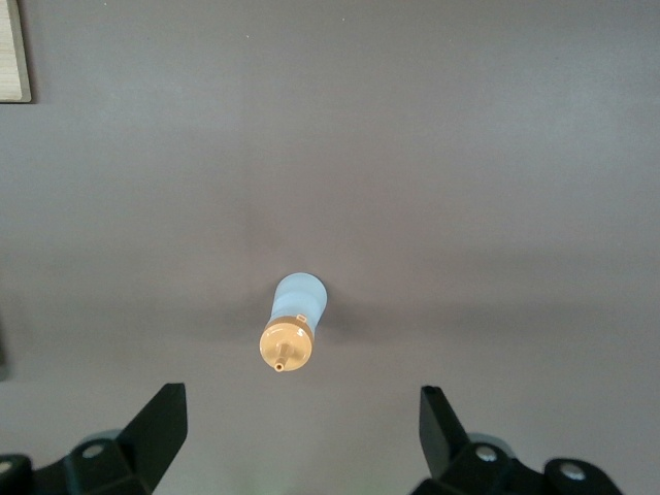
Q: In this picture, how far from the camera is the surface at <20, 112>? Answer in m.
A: The depth is 0.511 meters.
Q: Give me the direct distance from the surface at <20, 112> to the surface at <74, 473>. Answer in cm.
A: 58.4 centimeters or so.
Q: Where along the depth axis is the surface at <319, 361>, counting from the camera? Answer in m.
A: The surface at <319, 361> sits about 0.572 meters away.
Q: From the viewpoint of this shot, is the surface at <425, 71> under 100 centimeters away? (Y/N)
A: Y
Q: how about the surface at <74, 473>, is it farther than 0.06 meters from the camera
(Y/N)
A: Y
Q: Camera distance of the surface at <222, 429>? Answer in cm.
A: I'd estimate 59.9 centimeters.
